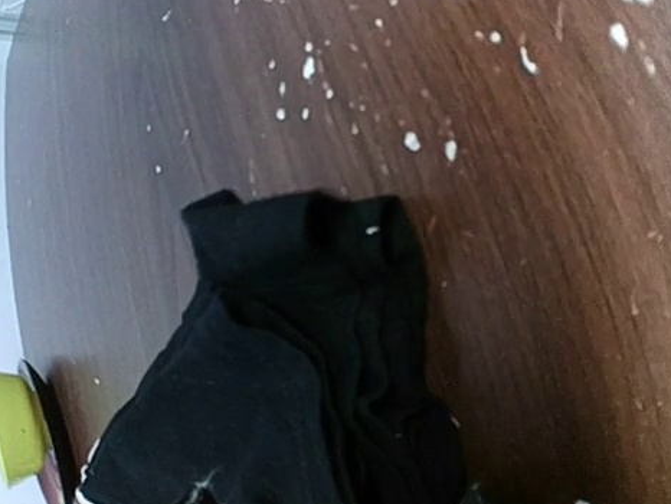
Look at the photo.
Farther one, the spot at pixel [657, 248] or the spot at pixel [98, 429]?
The spot at pixel [98, 429]

How far does the plain black underwear at [305, 408] sit from the spot at pixel [657, 248]? Don't use digits.
Eight centimetres

what is distance of the plain black underwear at [305, 408] to the camera
Don't use digits.
Eleven centimetres

If you measured straight from the spot at pixel [310, 105] to the spot at pixel [409, 442] with a ruler, what would you get? Don't use digits.
Nine centimetres

How much farther from the camera is the spot at pixel [409, 442] than the spot at pixel [611, 425]? Don't use digits.
Two centimetres

In terms of distance to the camera, which is greater: the spot at pixel [310, 105] or the spot at pixel [336, 393]?
The spot at pixel [310, 105]

Depth of the spot at pixel [627, 90] from the viewer? Don't use digits.
Seven centimetres

